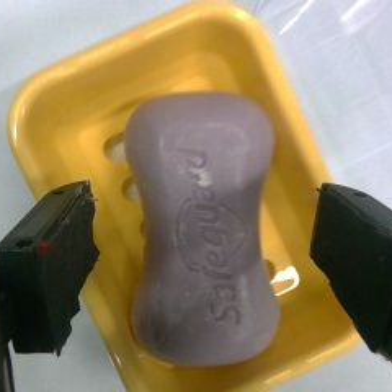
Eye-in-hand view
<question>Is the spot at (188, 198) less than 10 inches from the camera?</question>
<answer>Yes</answer>
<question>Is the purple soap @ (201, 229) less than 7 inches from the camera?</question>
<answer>Yes</answer>
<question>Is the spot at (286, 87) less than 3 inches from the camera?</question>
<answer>No</answer>
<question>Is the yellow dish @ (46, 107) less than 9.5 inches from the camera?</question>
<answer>Yes</answer>
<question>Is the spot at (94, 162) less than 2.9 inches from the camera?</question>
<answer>No</answer>
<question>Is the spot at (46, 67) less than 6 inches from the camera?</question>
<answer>Yes</answer>
